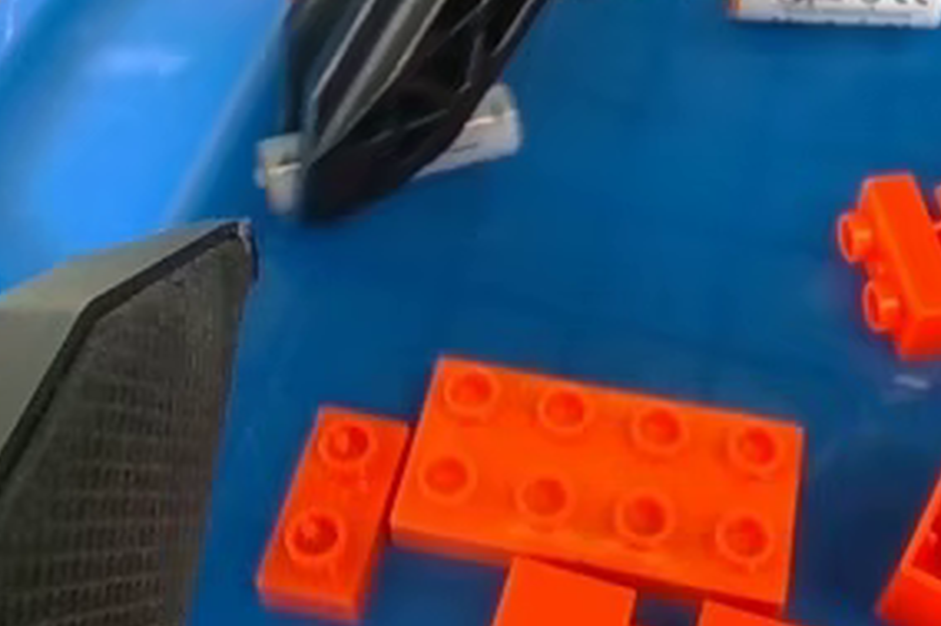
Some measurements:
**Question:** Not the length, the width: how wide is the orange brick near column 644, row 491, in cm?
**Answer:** 2.8 cm

